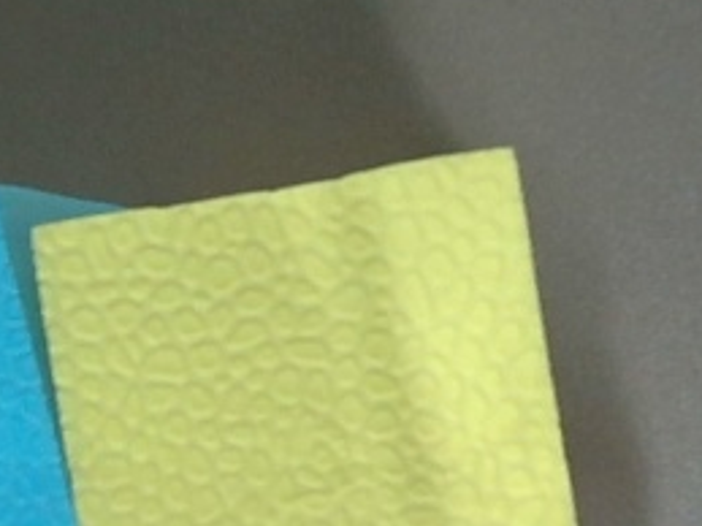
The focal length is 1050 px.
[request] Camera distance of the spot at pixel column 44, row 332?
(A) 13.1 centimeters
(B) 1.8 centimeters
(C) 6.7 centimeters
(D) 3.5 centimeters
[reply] A
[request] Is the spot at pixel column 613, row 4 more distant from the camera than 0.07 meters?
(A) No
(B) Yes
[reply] B
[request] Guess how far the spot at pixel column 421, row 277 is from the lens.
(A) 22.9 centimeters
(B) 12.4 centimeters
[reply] B
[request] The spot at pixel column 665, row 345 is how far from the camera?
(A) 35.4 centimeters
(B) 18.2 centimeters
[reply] B
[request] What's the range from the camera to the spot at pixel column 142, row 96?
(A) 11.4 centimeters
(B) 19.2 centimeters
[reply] B
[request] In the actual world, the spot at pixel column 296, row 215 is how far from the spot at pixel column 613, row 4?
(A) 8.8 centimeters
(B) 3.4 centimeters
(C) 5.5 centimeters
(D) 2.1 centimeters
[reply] A
